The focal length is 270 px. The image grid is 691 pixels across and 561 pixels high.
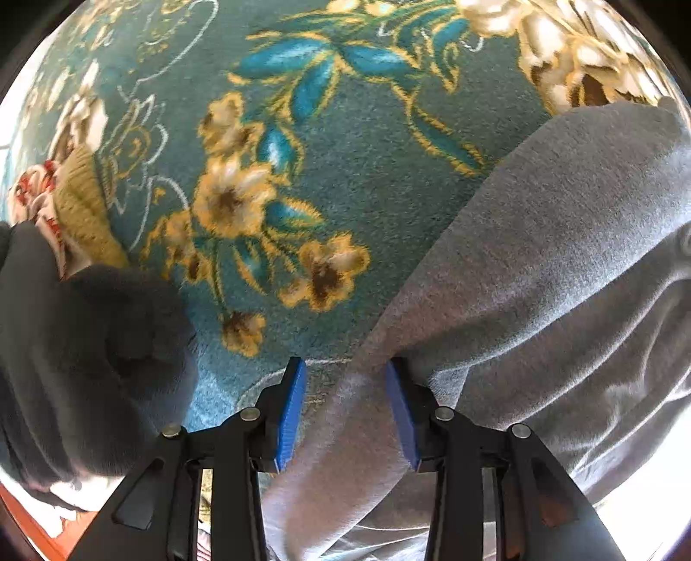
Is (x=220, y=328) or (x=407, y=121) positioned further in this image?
(x=220, y=328)

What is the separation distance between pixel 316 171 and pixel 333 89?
0.039 m

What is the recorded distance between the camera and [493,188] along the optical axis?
0.075 metres

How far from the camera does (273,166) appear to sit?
0.335 ft

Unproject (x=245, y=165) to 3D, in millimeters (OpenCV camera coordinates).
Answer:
(-45, -58, 103)

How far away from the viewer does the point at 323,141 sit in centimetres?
9.6

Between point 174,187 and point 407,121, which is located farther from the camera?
point 174,187

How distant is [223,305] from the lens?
126 mm

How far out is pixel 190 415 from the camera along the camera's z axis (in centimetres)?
16.2

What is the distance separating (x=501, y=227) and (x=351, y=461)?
13.2cm

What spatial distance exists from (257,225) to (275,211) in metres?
0.011

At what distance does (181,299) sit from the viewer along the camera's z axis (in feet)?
0.425

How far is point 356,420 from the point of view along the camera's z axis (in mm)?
118

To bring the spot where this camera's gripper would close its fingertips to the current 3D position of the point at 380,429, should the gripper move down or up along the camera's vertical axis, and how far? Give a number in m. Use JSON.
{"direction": "down", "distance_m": 0.026}

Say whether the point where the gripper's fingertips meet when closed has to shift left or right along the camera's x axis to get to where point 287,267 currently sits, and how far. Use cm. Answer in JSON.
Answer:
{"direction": "left", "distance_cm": 2.7}

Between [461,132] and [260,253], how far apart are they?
102mm

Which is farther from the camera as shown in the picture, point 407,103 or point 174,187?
point 174,187

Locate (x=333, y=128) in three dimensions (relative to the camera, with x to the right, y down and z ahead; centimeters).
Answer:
(-0.5, -6.8, 9.4)

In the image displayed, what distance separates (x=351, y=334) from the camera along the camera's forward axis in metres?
0.120

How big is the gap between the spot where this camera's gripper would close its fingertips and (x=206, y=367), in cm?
8.7

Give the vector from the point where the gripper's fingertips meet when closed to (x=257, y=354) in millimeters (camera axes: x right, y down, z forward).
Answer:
(-48, -5, 3)

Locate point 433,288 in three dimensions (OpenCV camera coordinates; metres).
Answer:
(0.032, -0.002, 0.092)

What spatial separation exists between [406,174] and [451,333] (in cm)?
6.4

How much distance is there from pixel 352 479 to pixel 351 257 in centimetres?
12.2

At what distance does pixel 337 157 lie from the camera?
0.320 feet
